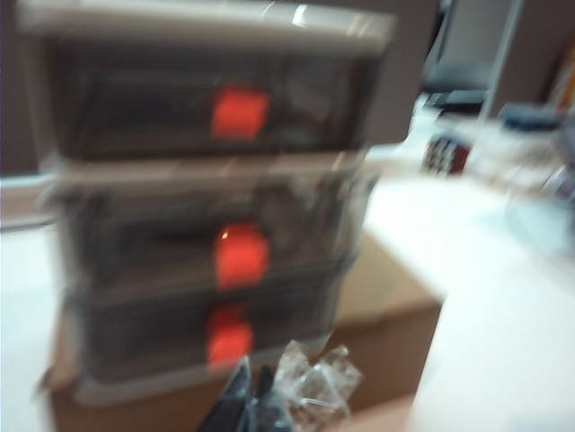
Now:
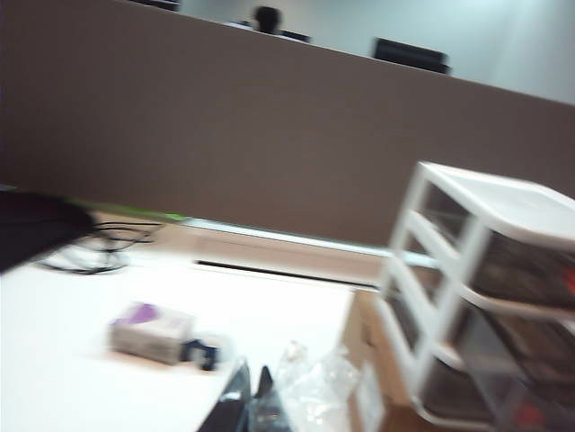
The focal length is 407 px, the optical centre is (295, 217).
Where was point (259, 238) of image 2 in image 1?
[10, 185]
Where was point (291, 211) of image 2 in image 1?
[33, 139]
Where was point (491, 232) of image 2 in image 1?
[52, 38]
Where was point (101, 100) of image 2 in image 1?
out of view
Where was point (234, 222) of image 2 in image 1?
out of view
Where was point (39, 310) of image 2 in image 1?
out of view
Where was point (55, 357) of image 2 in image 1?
out of view
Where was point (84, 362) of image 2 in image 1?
out of view
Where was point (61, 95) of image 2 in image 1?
out of view
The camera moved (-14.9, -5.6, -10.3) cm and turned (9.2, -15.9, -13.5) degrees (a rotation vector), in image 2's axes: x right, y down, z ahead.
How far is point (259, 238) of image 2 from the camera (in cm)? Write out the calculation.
In image 1: (10, 185)
Lens distortion: small
Without the rotation = (10, 185) rotated by (-9.2, 15.9, 13.5) degrees = (161, 206)
Parallax in x = 161 - 259 = -98 px
Pixels from centre = 161 - 295 = -134 px
Depth = (focal length · move right - pixels from centre · move ahead) / parallax = (407 · (-14.9) - (-134) · (-10.3)) / (-98) = (-6064.3 - 1380.2) / (-98) = -7444.5 / (-98) = 76.0 cm
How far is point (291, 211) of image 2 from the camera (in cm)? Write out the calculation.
In image 1: (33, 139)
Lens distortion: small
Without the rotation = (33, 139) rotated by (-9.2, 15.9, 13.5) degrees = (189, 172)
Parallax in x = 189 - 291 = -102 px
Pixels from centre = 189 - 295 = -106 px
Depth = (focal length · move right - pixels from centre · move ahead) / parallax = (407 · (-14.9) - (-106) · (-10.3)) / (-102) = (-6064.3 - 1091.8) / (-102) = -7156.1 / (-102) = 70.2 cm
